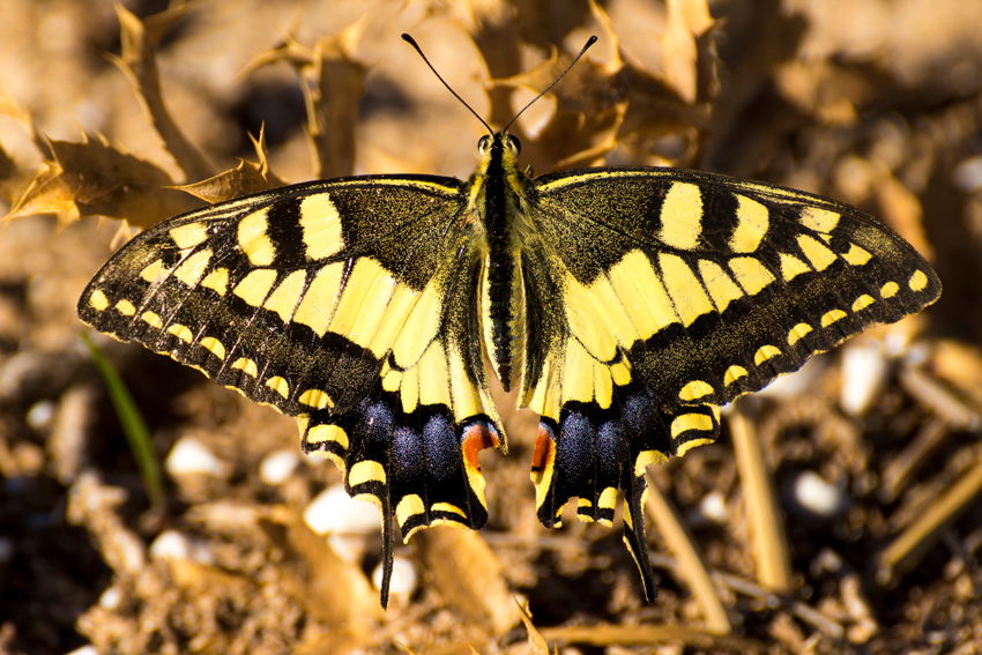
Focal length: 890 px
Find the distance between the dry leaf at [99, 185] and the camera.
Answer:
70 millimetres
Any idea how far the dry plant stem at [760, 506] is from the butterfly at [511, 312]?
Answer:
30 millimetres
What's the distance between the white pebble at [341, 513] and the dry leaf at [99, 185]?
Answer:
40 millimetres
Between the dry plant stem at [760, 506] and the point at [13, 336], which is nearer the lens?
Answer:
The dry plant stem at [760, 506]
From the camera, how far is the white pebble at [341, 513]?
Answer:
92 millimetres
